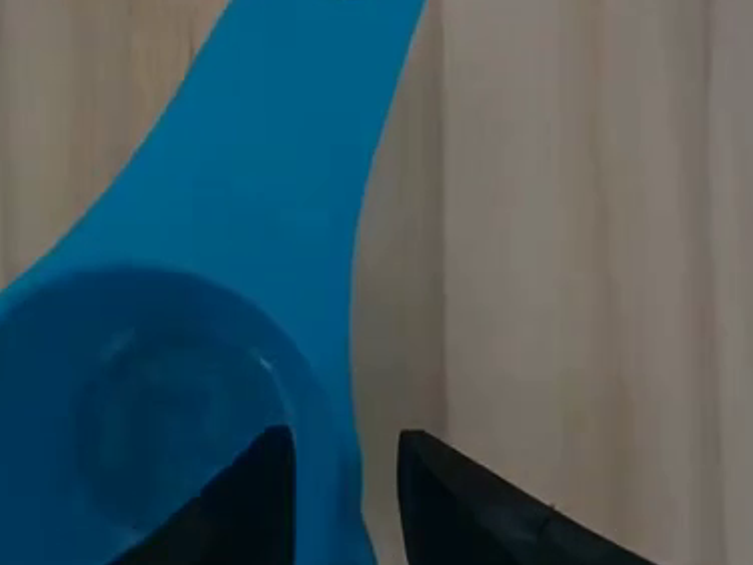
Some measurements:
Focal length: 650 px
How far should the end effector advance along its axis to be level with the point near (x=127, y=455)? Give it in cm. 1.8 centimetres.
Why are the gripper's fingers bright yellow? They aren't yellow; they're black.
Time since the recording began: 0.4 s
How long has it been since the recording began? It has been 0.4 seconds since the recording began.
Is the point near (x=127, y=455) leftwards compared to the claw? Yes.
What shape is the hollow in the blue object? Round
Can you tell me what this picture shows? A smooth blue object with a round hollow lies on a pale wooden surface, with two dark gripper fingers reaching in from the bottom edge.
